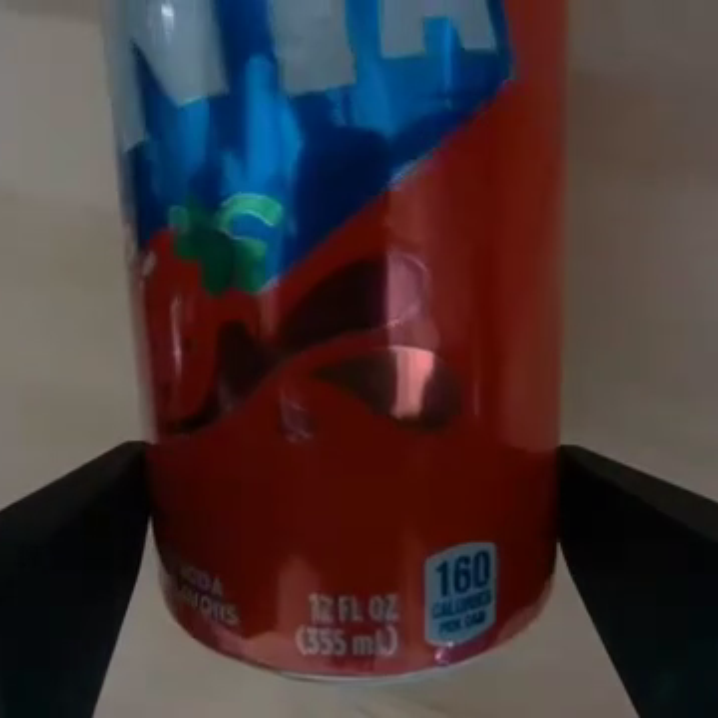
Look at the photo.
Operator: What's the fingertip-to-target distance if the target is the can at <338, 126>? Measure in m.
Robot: 0.060
